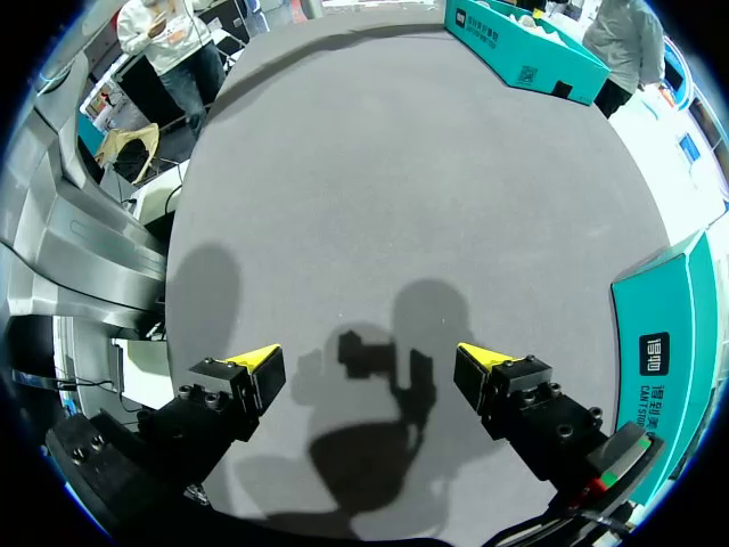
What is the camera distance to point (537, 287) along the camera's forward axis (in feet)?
0.722

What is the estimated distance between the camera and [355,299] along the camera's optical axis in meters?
0.234

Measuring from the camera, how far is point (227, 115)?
35.0 cm

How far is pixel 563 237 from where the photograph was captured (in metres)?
0.232

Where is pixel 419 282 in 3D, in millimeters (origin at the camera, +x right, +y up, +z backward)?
(49, -19, -234)

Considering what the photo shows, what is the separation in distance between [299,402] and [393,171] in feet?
0.909

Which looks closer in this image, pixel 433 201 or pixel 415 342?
pixel 415 342

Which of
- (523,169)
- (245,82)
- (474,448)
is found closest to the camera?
(474,448)

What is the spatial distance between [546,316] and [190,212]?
48.9 centimetres

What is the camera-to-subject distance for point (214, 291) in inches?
9.74

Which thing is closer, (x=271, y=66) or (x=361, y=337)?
(x=361, y=337)

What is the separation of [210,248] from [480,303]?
32.6cm

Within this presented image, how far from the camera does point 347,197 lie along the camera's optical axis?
0.267 m

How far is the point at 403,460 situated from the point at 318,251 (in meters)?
0.240

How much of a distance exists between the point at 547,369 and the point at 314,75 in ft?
1.731

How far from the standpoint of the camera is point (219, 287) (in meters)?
0.248

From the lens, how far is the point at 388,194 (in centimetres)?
26.5

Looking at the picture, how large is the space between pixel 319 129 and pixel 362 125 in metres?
0.063

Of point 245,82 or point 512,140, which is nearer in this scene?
point 512,140

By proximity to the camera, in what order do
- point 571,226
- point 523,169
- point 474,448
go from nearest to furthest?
point 474,448 → point 571,226 → point 523,169

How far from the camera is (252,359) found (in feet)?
0.295

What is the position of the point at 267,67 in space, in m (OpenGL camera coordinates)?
(-0.245, 0.466, -0.399)

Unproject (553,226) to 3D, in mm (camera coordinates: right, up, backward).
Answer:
(231, 46, -238)
